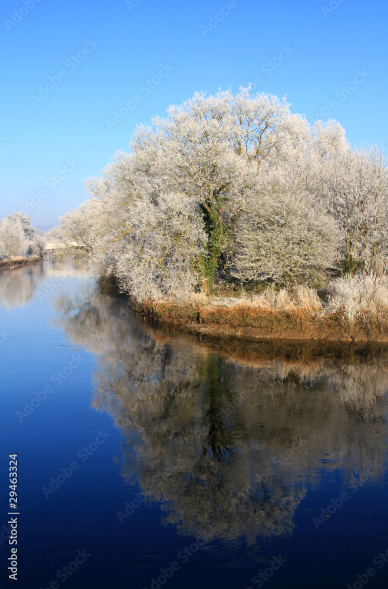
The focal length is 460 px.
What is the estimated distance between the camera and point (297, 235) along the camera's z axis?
19.7 m

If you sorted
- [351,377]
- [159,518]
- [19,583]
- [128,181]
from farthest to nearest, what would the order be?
[128,181]
[351,377]
[159,518]
[19,583]

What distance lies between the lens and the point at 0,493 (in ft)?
25.2

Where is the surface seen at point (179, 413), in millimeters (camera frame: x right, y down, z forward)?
(-336, 2820, 10969)

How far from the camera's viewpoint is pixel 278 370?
1435cm

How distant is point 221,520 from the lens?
22.3 ft

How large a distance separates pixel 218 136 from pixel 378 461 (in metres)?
17.6

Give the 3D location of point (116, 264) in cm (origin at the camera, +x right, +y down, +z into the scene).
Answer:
(-449, -177, 2688)

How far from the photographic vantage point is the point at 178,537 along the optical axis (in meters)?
6.49

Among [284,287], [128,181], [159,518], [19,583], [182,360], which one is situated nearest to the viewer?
[19,583]

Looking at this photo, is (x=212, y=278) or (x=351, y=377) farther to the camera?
(x=212, y=278)

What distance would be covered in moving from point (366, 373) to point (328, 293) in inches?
288

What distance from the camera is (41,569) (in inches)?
237

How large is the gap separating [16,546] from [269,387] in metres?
7.83

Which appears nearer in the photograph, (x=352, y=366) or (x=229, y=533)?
(x=229, y=533)

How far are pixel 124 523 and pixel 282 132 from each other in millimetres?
24154

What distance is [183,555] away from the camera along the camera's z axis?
6.15 metres

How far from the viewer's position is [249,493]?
7.43 metres

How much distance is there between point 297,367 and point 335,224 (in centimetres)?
880

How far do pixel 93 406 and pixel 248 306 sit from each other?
9.30 meters

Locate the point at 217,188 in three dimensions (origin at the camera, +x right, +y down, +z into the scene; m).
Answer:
(1.14, -5.13, 22.25)

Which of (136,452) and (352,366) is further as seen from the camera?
(352,366)

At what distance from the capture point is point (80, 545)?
641 centimetres
